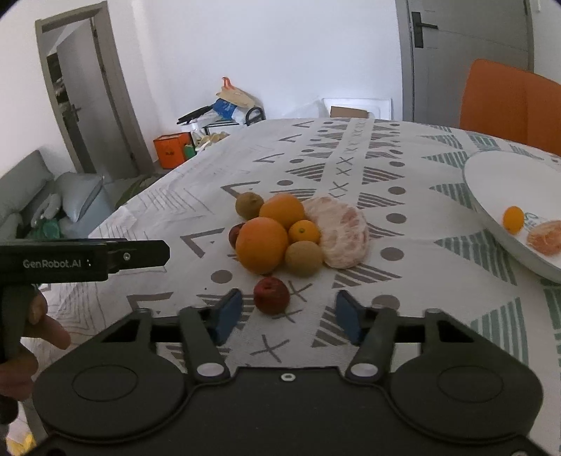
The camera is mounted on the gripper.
Work out how much farther point (x=344, y=76) lies from the camera than point (x=343, y=26) does. 22 centimetres
Which is nearest the camera out of point (x=399, y=35) and point (x=124, y=37)? point (x=399, y=35)
Work out how far point (x=230, y=41) is from the camera's viewpoint. 153 centimetres
Compare the depth of point (x=445, y=279) and point (x=117, y=139). Which is farther? point (x=117, y=139)
